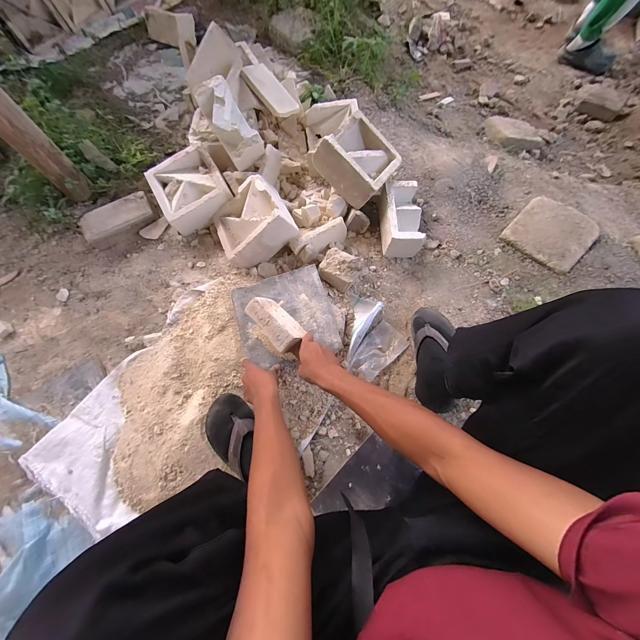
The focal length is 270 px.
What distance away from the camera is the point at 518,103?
4.336 feet

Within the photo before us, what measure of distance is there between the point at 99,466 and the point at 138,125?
1199 millimetres

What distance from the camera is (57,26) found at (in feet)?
3.983

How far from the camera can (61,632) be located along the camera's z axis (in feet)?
0.605

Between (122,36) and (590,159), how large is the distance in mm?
2116

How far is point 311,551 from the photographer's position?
297mm

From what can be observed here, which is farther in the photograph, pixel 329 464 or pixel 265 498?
pixel 329 464

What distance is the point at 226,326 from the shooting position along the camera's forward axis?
0.707 m

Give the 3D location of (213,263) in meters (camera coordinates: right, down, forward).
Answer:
(-0.327, -0.173, 0.832)

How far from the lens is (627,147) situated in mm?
1165

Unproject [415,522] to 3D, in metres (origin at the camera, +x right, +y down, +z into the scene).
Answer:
(0.135, 0.286, 0.382)

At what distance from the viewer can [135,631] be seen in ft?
0.666

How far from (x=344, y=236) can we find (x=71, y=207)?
3.064 feet

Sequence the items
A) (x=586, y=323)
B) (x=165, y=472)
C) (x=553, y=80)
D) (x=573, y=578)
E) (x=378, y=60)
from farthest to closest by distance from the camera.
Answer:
(x=553, y=80), (x=378, y=60), (x=165, y=472), (x=586, y=323), (x=573, y=578)

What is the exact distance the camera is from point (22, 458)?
0.645 meters

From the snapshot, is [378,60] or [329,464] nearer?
[329,464]

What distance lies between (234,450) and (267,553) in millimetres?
348

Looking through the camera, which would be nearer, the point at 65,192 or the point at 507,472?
the point at 507,472

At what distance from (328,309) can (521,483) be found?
0.517 meters

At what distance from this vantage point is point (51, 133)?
0.844m

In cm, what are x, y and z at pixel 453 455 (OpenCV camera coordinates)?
(15.9, 16.1, 32.2)

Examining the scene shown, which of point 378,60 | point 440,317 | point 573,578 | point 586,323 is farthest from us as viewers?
point 378,60

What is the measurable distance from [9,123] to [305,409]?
1.052 metres
